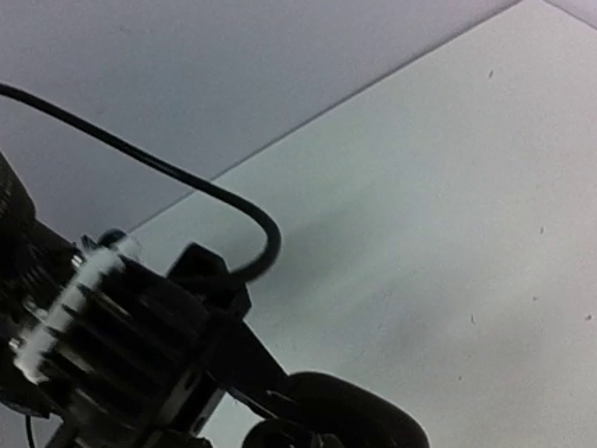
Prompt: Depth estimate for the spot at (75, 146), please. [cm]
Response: About 46 centimetres.

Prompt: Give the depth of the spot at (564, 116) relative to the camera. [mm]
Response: About 493 millimetres.

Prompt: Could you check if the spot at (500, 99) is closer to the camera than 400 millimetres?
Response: Nope.

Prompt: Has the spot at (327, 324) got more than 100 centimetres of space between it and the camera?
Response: Nope.

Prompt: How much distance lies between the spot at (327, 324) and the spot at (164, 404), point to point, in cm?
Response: About 31 centimetres.

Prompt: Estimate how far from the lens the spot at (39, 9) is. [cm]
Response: About 35 centimetres.

